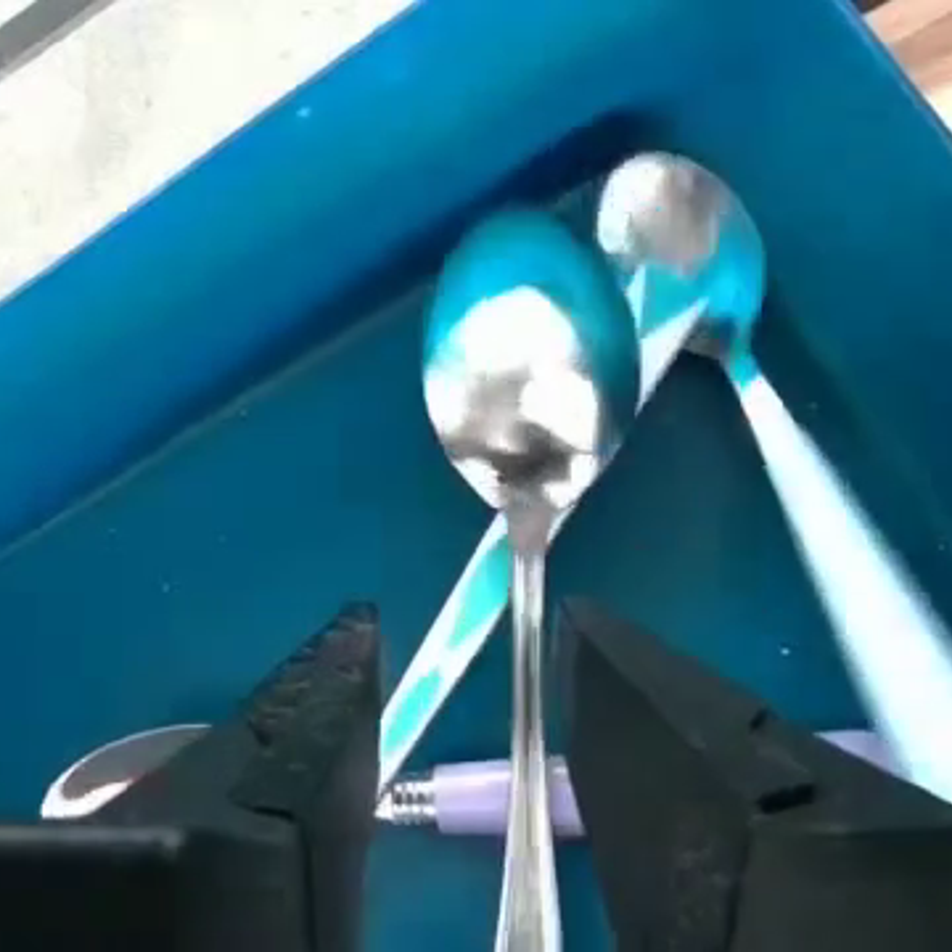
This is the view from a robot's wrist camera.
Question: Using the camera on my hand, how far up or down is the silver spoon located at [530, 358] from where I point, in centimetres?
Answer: Up by 2.8 cm.

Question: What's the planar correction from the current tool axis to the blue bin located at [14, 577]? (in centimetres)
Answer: Left by 10.5 cm, down by 4.0 cm.

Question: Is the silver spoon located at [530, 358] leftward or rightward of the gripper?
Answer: Right.

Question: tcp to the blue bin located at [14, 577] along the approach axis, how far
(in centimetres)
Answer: 9.7 cm.

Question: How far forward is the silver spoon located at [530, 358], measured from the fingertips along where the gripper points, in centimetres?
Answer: 3.9 cm.

